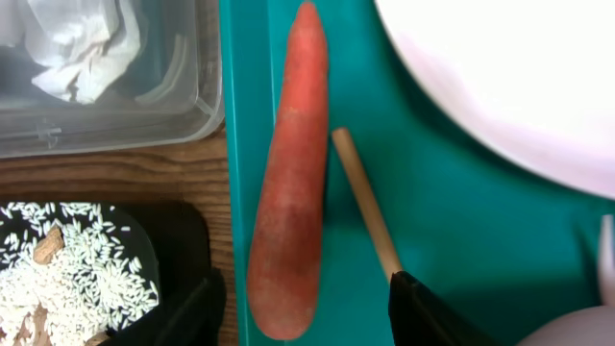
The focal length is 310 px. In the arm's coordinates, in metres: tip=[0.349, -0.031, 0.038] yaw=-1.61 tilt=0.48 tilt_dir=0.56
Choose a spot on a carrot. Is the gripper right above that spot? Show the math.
Carrot: pixel (284, 251)
Going straight down, the gripper lands at: (325, 257)
Error right in the image ≈ -0.012 m
Error up in the image ≈ 0.004 m
Image right, in the arm's axes = (cos(yaw), sin(yaw)) = (cos(-1.61), sin(-1.61)) = (-0.039, -0.999)
Image up, in the arm's axes = (-sin(yaw), cos(yaw)) = (0.999, -0.039)
Move = error right * image right + error up * image up = -0.012 * (-0.039, -0.999) + 0.004 * (0.999, -0.039) = (0.004, 0.012) m
Goal = tip + move = (0.349, -0.031) + (0.004, 0.012) = (0.353, -0.019) m
Length of the move = sqrt(0.004^2 + 0.012^2) = 0.013 m
Lined up (within 0.02 m)? 0.013 < 0.02, so yes
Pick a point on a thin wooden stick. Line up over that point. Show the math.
Thin wooden stick: pixel (342, 139)
Going straight down, the gripper lands at: (325, 257)
Error right in the image ≈ 0.004 m
Error up in the image ≈ 0.045 m
Image right, in the arm's axes = (cos(yaw), sin(yaw)) = (cos(-1.61), sin(-1.61)) = (-0.039, -0.999)
Image up, in the arm's axes = (-sin(yaw), cos(yaw)) = (0.999, -0.039)
Move = error right * image right + error up * image up = 0.004 * (-0.039, -0.999) + 0.045 * (0.999, -0.039) = (0.045, -0.006) m
Goal = tip + move = (0.349, -0.031) + (0.045, -0.006) = (0.394, -0.037) m
Length of the move = sqrt(0.045^2 + (-0.006)^2) = 0.045 m
Lined up before the move (within 0.02 m)? 0.045 >= 0.02, so no
